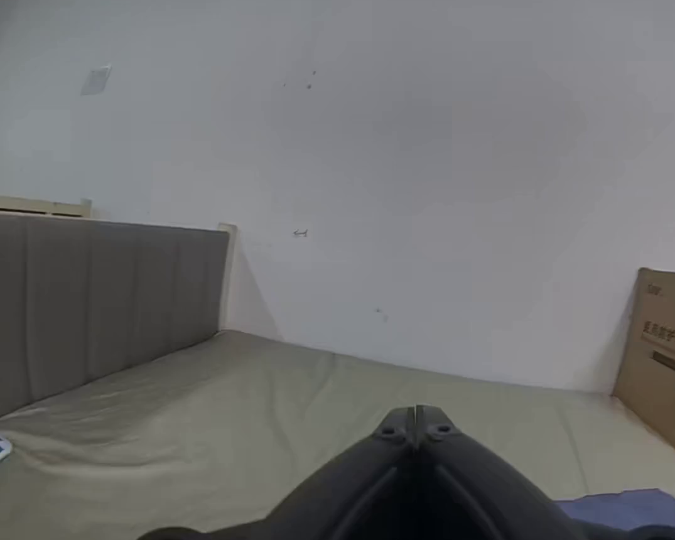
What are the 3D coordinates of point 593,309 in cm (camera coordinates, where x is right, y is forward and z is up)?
(90.5, 104.2, -15.1)

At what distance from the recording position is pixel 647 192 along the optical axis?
0.953 metres

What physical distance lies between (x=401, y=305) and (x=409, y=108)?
696 mm

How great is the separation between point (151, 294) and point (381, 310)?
0.736 metres

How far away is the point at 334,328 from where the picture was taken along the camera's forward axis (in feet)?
4.151

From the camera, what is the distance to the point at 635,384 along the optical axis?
35.01 inches

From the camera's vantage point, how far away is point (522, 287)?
110.4 centimetres

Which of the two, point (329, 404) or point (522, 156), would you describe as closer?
point (329, 404)

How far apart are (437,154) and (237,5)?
1.160 meters

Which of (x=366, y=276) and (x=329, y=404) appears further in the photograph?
(x=366, y=276)

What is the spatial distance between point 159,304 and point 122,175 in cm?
90.2

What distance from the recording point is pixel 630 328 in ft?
3.276

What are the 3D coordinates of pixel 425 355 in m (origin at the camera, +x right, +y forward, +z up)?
(0.300, 1.194, -0.299)

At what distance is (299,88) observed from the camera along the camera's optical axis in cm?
125.2

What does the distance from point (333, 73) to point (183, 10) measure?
0.952 meters

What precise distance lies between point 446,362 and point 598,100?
1.147 metres

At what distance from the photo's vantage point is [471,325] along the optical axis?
1.153 metres

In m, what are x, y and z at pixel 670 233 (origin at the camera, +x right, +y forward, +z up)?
(1.242, 0.934, 0.137)

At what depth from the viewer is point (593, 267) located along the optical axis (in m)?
1.034

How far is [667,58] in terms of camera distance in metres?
0.861

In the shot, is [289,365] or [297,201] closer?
[289,365]
